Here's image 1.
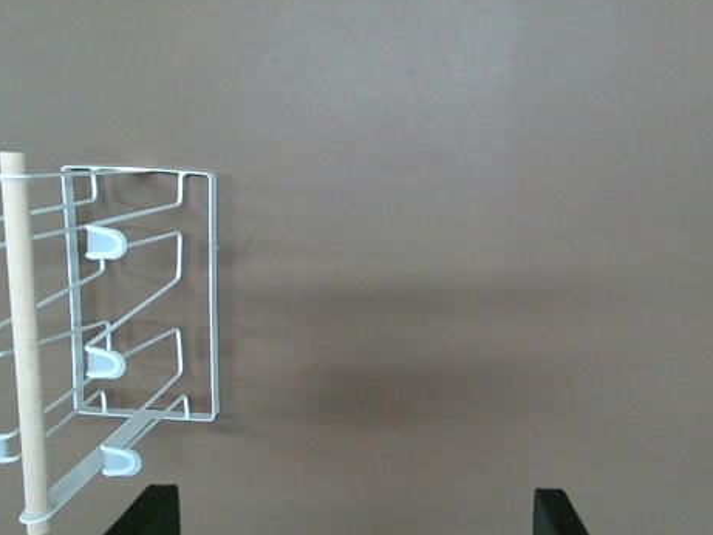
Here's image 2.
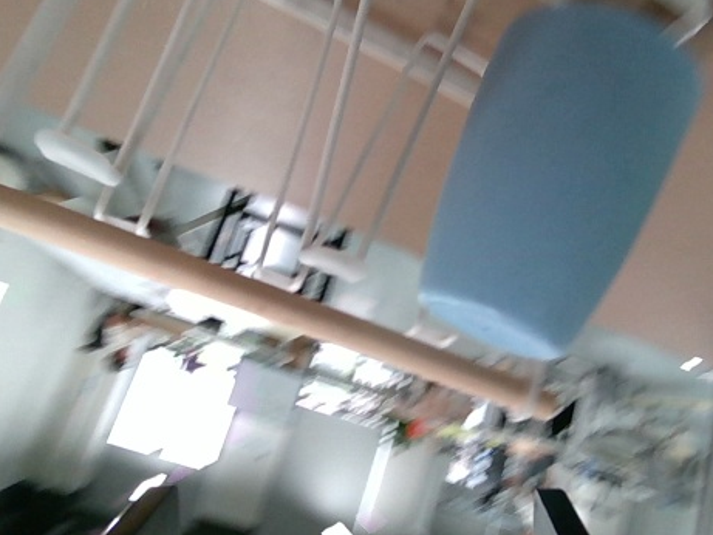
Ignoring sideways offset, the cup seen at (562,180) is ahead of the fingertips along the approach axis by 0.026 m.
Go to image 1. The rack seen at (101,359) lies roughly 0.283 m from the fingertips.
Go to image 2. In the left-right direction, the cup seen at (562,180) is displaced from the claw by 0.060 m right.
